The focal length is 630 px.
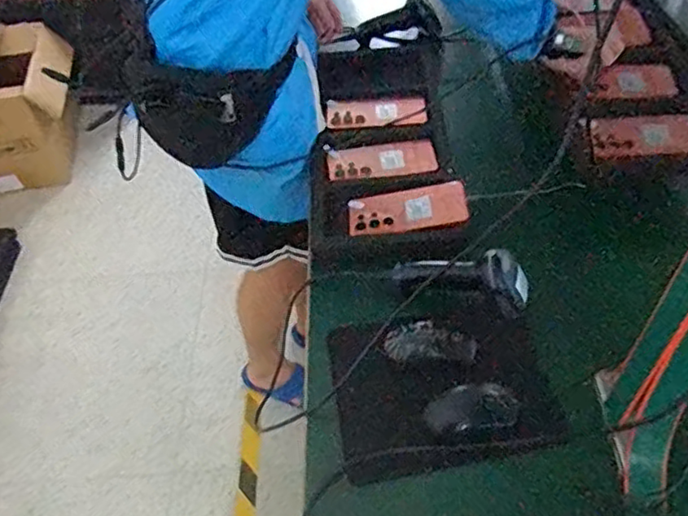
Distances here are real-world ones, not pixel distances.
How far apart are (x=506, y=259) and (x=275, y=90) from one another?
0.401 meters

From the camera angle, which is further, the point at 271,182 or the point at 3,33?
the point at 3,33

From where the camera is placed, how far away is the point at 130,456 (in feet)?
4.663

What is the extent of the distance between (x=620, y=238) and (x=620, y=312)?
0.098 meters

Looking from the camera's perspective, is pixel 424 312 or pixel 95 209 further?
pixel 95 209

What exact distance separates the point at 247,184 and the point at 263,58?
189 millimetres

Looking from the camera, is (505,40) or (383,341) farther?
(505,40)

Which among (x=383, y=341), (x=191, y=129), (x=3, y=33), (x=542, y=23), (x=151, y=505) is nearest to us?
(x=383, y=341)

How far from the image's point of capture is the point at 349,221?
2.861ft

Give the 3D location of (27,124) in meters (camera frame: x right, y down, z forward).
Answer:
(-0.893, -0.379, 1.825)

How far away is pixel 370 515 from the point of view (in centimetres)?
65.9

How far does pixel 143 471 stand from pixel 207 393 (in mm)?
214

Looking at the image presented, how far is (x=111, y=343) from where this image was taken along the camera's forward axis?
160.2 cm

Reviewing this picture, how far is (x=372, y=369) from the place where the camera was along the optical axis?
2.401 feet

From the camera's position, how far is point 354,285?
80.6cm

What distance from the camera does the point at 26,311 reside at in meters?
1.654

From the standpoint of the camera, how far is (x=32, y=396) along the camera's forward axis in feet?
4.994

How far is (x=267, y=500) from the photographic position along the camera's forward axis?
133.7cm

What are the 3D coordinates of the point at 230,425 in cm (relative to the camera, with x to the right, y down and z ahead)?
(-25.8, 38.1, 144.4)

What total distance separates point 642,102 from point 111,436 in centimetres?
127.7

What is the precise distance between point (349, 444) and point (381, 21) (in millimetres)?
829

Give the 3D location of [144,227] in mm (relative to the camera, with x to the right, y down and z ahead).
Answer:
(-563, -86, 1808)

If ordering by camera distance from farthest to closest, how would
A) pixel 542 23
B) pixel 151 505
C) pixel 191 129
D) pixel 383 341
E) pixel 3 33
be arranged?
pixel 3 33 > pixel 151 505 > pixel 191 129 > pixel 542 23 > pixel 383 341
